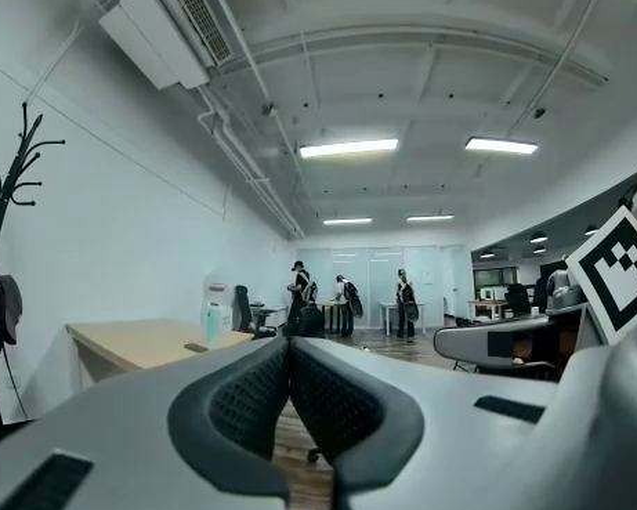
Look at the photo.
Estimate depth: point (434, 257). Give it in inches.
It's roughly 252 in from the lens.
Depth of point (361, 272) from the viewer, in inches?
It's 262 in away.
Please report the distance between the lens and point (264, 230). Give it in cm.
I'd estimate 493 cm.
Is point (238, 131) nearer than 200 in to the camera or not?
Yes
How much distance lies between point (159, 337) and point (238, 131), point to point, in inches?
About 103 in apart.
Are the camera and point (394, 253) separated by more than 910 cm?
No
